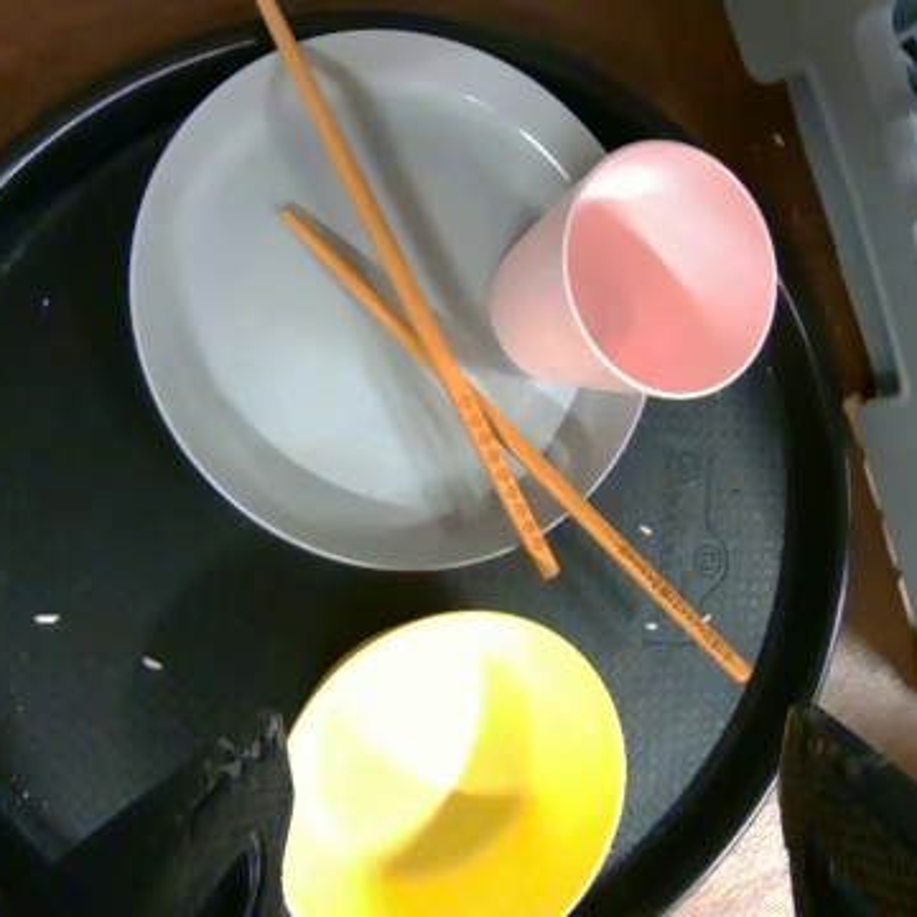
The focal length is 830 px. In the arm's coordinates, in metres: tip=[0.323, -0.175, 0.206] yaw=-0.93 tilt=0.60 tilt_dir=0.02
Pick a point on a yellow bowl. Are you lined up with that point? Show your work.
Yellow bowl: at (457, 739)
Where the gripper would land if lowered straight down: (312, 566)
Gap right in the picture ≈ 0.054 m
Gap up in the picture ≈ -0.066 m
Picture right, in the arm's axes = (cos(yaw), sin(yaw)) = (cos(-0.93), sin(-0.93)) = (0.598, -0.802)
Picture up, in the arm's axes = (-sin(yaw), cos(yaw)) = (0.802, 0.598)
Move = gap right × picture right + gap up × picture up = 0.054 × (0.598, -0.802) + (-0.066) × (0.802, 0.598) = (-0.021, -0.083) m
Goal = tip + move = (0.323, -0.175) + (-0.021, -0.083) = (0.302, -0.258) m
Distance to move = √((-0.021)² + (-0.083)²) = 0.086 m
Lined up (within 0.02 m)? 0.086 ≥ 0.02, so no
